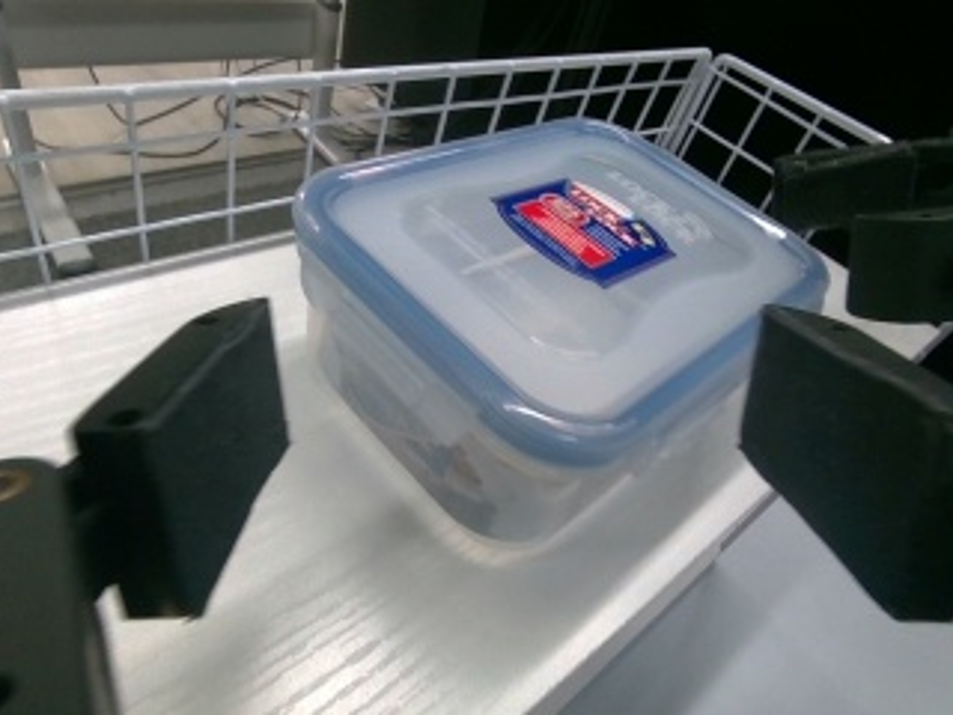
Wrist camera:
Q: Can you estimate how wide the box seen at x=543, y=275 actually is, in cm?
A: 9.9 centimeters.
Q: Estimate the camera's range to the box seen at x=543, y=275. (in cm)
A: 14.5 centimeters.
